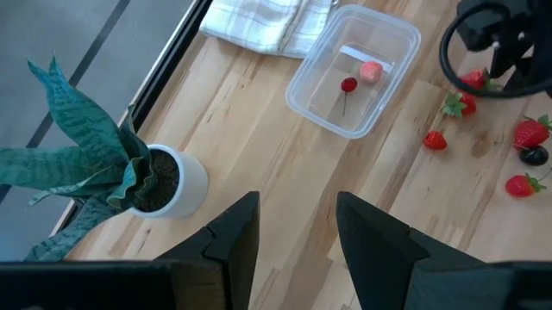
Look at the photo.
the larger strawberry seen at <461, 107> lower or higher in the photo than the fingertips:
higher
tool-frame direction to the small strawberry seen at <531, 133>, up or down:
down
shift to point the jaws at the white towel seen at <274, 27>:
1.7 cm to the left, then 9.8 cm up
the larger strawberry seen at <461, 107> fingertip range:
35.0 cm
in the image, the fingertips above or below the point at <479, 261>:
above
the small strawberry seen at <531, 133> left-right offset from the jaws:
29.3 cm to the right
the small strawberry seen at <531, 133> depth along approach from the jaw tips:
22.5 cm
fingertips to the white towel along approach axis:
37.7 cm
